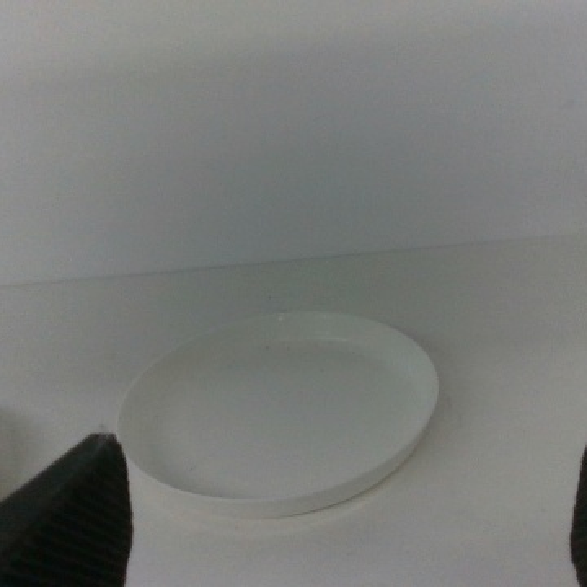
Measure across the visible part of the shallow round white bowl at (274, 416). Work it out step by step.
True size: about 18.0 cm
Edge pixels: (119, 414), (431, 414)
Size in pixels = 431 - 119 = 312 px
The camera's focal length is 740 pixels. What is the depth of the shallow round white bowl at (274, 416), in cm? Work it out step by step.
Distance = focal length * true size / size in pixels = 740 * 18.0 / 312 = 42.7 cm
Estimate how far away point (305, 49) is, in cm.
57.0
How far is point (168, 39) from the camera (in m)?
0.568
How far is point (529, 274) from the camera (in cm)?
58.1
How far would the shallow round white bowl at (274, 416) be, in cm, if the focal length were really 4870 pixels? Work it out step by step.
Distance = focal length * true size / size in pixels = 4870 * 18.0 / 312 = 281.0 cm
